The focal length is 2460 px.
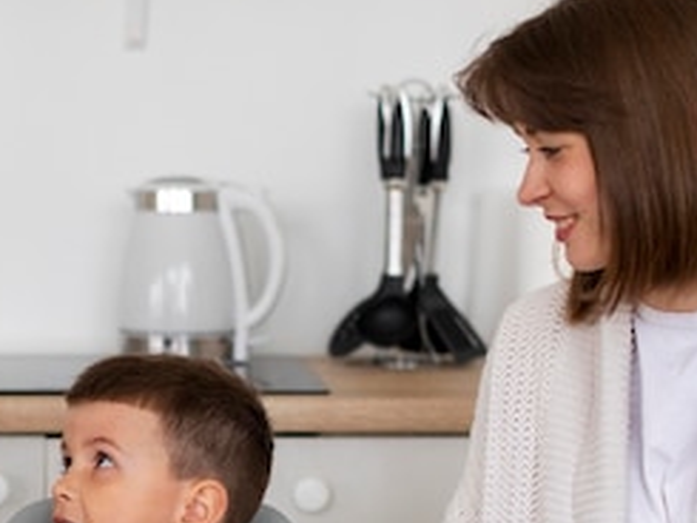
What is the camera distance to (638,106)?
2.39 m

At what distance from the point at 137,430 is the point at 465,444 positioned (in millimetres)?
921

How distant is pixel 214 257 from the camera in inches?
137

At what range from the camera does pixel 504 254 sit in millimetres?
3719

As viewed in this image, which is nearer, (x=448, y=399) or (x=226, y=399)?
(x=226, y=399)

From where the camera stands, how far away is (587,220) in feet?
7.98

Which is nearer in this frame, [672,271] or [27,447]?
[672,271]

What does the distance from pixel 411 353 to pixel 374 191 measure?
0.29 m

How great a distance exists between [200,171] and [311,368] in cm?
39

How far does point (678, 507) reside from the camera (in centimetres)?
244

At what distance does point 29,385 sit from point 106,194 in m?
0.55

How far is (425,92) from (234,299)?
1.52ft

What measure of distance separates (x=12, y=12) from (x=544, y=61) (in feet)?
4.73

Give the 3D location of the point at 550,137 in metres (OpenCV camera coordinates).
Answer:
(0.20, -0.12, 2.44)

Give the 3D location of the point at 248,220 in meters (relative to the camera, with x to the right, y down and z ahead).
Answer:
(-0.15, -0.06, 3.71)

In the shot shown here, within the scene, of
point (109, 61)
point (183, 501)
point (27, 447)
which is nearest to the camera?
point (183, 501)

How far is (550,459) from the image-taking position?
2.48m

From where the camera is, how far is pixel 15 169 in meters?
3.69

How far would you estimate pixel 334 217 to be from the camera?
3.74m

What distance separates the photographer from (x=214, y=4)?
3706 millimetres

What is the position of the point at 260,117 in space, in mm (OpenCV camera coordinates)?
(-133, -216, 3725)

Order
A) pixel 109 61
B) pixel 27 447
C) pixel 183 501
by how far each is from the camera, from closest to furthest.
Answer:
pixel 183 501 → pixel 27 447 → pixel 109 61

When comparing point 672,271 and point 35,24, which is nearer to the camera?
point 672,271
